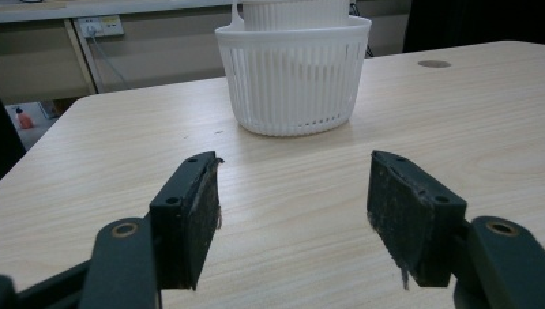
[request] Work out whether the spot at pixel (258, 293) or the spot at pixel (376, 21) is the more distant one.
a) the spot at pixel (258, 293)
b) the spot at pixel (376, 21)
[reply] b
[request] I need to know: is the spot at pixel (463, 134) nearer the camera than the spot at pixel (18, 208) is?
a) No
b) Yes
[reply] a
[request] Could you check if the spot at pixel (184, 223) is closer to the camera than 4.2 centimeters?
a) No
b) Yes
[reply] a
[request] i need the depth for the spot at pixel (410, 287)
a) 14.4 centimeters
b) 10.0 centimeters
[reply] a
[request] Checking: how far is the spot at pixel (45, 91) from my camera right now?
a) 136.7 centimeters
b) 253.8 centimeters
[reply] a
